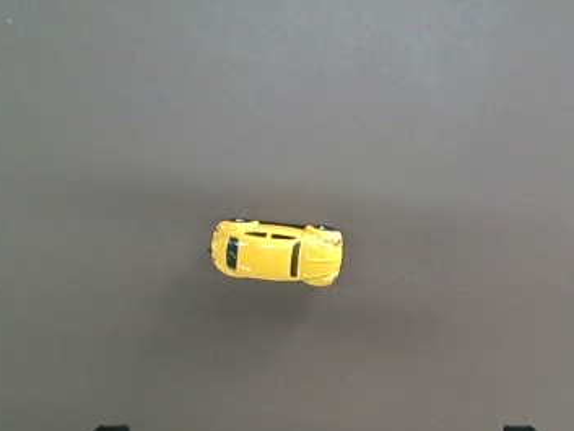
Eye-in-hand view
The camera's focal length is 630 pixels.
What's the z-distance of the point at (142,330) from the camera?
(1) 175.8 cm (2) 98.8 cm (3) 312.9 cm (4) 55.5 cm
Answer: 4
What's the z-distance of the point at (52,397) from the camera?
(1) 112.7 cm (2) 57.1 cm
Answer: 2
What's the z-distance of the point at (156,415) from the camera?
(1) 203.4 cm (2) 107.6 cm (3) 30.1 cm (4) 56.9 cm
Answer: 4
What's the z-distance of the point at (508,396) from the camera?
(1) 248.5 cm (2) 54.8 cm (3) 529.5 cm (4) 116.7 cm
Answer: 2
